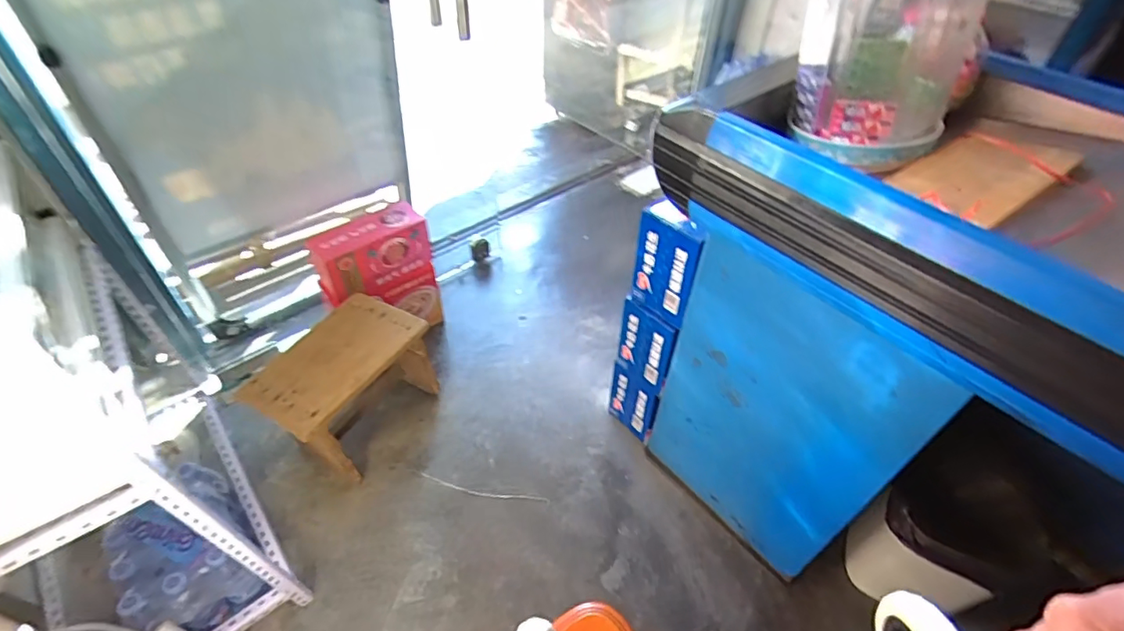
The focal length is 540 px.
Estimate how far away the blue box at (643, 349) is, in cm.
111.6
